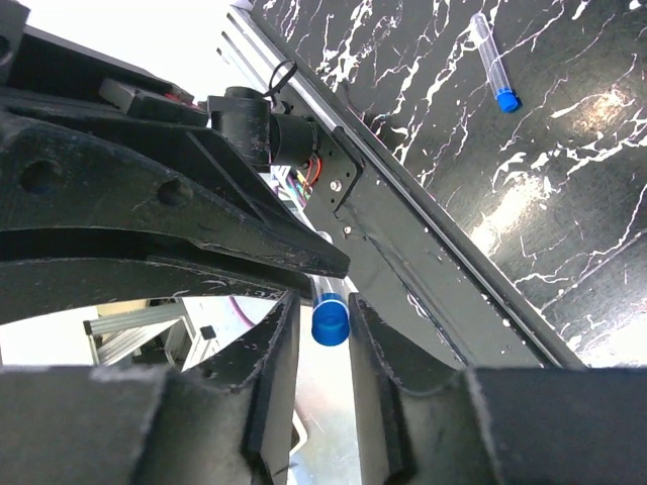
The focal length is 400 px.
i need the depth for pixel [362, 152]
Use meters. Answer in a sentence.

Seen from the camera, pixel [362, 152] lies at a depth of 0.452 m.

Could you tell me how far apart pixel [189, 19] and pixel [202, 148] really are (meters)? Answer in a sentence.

The segment joining pixel [189, 19] and pixel [202, 148] has a length of 0.611 m.

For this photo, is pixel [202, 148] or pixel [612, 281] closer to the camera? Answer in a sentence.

Pixel [202, 148] and pixel [612, 281] differ in depth, and the closer of them is pixel [202, 148].

